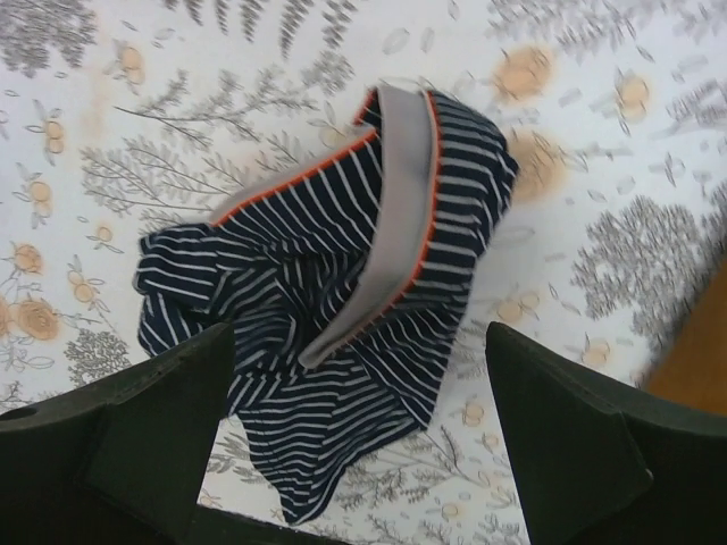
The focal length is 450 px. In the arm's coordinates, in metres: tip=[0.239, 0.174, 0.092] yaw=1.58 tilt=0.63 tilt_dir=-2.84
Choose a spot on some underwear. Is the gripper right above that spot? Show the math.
Underwear: at (341, 261)
Spot straight below the gripper: (370, 315)
Offset right in the image ≈ -0.018 m
Offset up in the image ≈ 0.013 m
Image right, in the arm's axes = (cos(yaw), sin(yaw)) = (cos(1.58), sin(1.58)) = (-0.009, 1.000)
Image up, in the arm's axes = (-sin(yaw), cos(yaw)) = (-1.000, -0.009)
Move = offset right × image right + offset up × image up = -0.018 × (-0.009, 1.000) + 0.013 × (-1.000, -0.009) = (-0.013, -0.018) m
Target = tip + move = (0.239, 0.174) + (-0.013, -0.018) = (0.226, 0.156) m
Length of the move = √((-0.013)² + (-0.018)²) = 0.022 m
Lined up (within 0.02 m)? 0.022 ≥ 0.02, so no
